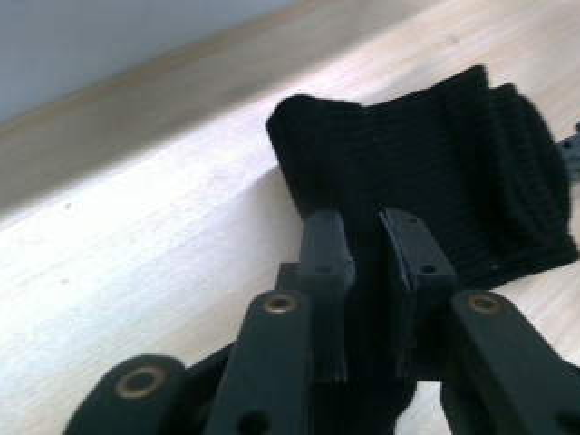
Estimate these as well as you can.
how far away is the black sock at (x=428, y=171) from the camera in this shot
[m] 0.13 m from the camera.
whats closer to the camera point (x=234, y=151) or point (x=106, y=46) Point (x=106, y=46), it seems.
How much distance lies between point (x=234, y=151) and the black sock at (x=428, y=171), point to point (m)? They're about 0.07 m apart.
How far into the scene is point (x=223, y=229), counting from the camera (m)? Its depth is about 0.14 m.
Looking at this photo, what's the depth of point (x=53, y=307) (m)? It's about 0.13 m away.
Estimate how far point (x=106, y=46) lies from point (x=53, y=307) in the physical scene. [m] Straight line: 0.08 m.
